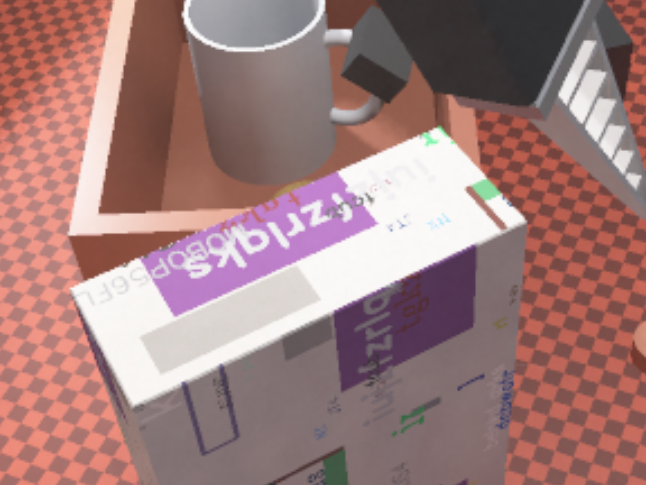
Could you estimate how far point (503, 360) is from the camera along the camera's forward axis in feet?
1.608

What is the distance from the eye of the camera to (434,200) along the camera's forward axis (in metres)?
0.440

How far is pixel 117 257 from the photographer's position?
0.583 meters

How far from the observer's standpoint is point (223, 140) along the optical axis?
73.3cm

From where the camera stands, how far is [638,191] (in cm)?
32.5

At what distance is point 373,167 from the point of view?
1.490ft

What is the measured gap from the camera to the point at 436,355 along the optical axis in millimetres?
461

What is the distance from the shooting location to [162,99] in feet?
2.501
